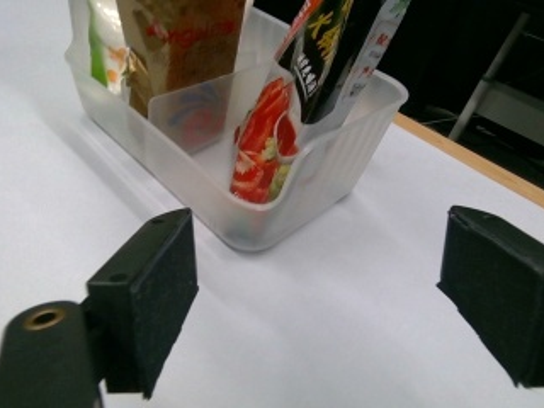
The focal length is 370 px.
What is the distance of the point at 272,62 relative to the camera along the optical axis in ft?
0.812

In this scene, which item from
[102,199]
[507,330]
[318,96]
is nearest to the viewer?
[507,330]

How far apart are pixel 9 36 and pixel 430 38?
1563 millimetres

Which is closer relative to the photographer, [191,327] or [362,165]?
[191,327]

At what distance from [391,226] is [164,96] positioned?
18.8 cm

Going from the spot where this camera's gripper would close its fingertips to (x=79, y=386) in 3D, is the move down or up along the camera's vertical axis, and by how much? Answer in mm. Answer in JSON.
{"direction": "down", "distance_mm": 17}

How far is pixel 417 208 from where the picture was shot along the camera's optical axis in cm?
30.3

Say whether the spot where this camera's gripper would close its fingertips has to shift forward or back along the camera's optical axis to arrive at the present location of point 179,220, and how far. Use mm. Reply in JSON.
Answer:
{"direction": "back", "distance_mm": 18}

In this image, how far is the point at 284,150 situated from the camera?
19.9 cm

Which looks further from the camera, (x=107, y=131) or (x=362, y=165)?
(x=107, y=131)

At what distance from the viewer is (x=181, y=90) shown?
0.803ft

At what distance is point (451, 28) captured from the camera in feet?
5.107

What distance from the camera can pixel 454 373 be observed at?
202 millimetres

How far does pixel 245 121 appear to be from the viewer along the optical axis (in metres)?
0.256

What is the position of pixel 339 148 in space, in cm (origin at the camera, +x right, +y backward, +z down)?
(3.8, -20.9, -3.1)

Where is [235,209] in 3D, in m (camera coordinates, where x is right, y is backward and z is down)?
(-0.020, -0.205, 0.003)

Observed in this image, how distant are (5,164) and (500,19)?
1991 mm

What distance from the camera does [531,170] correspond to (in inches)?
66.02

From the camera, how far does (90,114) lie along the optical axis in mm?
307

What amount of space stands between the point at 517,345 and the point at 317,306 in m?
0.153

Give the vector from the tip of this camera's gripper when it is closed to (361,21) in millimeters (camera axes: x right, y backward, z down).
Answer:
(24, -41, -83)

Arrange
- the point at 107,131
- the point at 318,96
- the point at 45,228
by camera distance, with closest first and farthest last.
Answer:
1. the point at 318,96
2. the point at 45,228
3. the point at 107,131

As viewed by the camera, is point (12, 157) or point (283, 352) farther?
point (12, 157)

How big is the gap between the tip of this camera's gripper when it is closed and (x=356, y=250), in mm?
154

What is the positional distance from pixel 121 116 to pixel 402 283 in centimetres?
22.3

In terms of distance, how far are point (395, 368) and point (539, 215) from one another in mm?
235

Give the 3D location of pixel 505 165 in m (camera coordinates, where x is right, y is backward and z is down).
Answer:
(1.096, -1.674, -0.180)
